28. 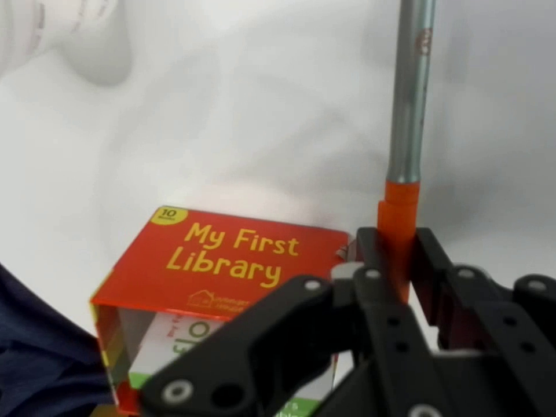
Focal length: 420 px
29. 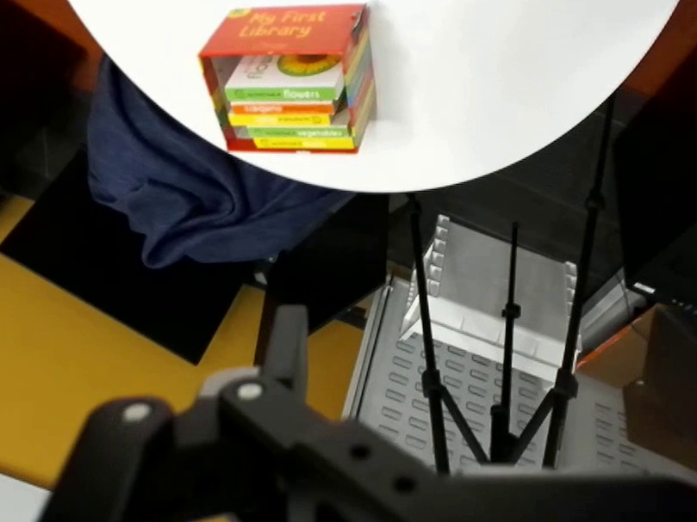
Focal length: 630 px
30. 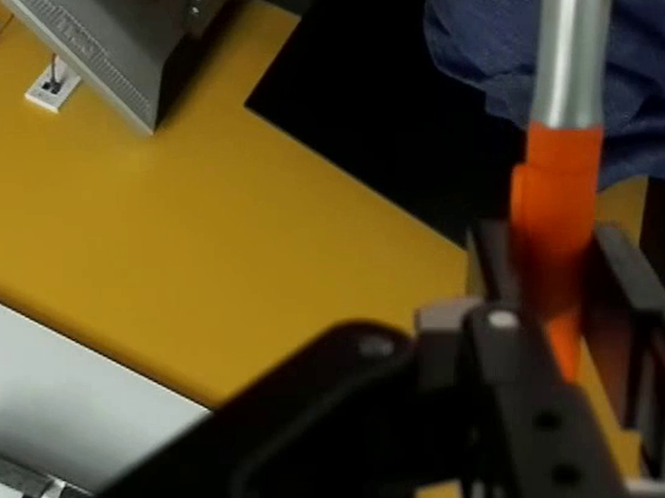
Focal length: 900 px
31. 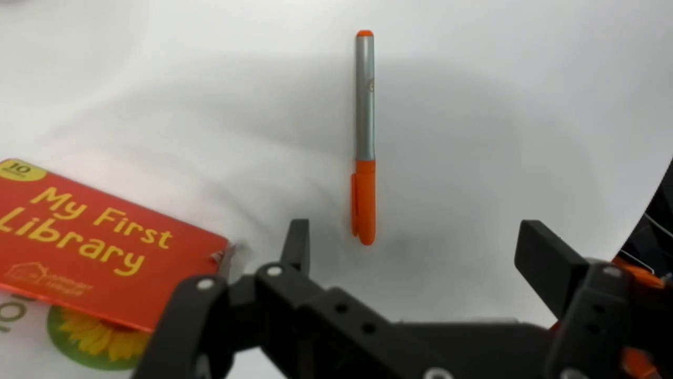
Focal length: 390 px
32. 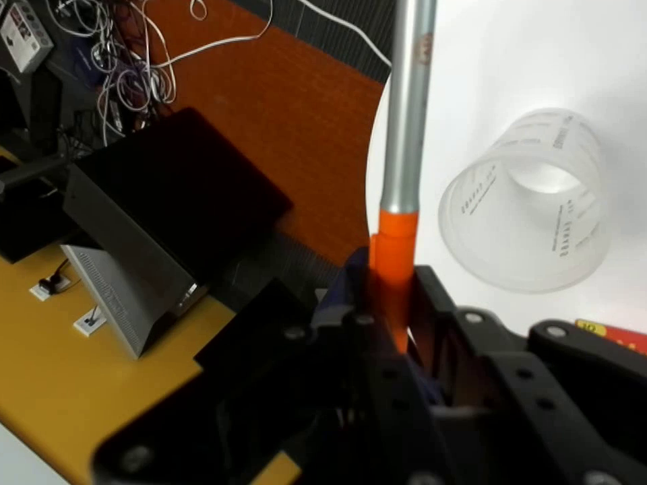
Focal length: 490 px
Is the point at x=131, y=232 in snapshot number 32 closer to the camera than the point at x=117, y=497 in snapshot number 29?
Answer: no
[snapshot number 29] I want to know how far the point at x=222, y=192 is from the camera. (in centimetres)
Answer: 94.6 centimetres
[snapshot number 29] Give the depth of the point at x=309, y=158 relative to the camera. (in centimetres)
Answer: 73.8 centimetres
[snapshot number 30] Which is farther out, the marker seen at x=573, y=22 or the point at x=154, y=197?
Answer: the point at x=154, y=197
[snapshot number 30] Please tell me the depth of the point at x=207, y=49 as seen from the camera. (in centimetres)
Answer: 178.5 centimetres
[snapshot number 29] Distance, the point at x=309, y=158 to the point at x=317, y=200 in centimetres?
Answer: 25.2 centimetres
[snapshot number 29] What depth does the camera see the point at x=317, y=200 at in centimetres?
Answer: 98.8 centimetres
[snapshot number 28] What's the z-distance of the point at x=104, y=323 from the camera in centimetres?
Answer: 24.1 centimetres
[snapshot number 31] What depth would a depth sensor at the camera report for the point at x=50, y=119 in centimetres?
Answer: 22.5 centimetres
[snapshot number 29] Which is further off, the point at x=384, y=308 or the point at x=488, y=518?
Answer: the point at x=384, y=308
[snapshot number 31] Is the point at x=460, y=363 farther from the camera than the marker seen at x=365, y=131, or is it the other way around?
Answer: the marker seen at x=365, y=131
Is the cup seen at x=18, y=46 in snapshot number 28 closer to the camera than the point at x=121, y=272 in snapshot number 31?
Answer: yes
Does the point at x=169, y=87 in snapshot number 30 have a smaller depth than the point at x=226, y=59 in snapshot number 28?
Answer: no
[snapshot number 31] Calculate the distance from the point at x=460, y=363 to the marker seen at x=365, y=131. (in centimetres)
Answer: 17.5 centimetres
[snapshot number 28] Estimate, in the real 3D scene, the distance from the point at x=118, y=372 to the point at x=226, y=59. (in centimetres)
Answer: 19.1 centimetres
